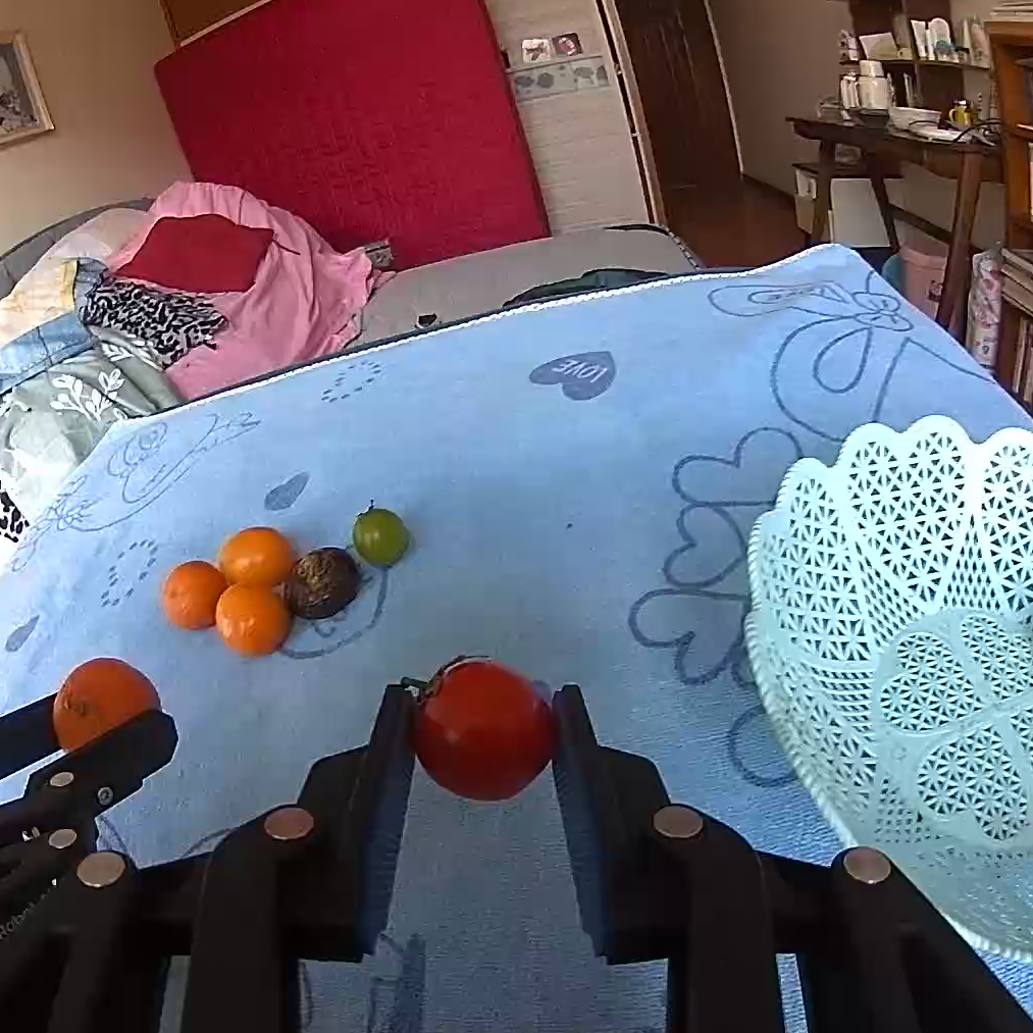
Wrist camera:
**Question:** For a two-finger grasp, how wide is the red tomato near 486,734? Reply in plain English.
**Answer:** Close to 1.0 inches.

**Question:** If I'm looking through this camera, how far away is the red tomato near 486,734? Reply in plain English.
**Answer:** Depth: 4.3 inches.

**Question:** depth check: the lattice basket vs the green fruit near 379,531, which is farther
Reply in plain English.
**Answer:** The green fruit, I'd say.

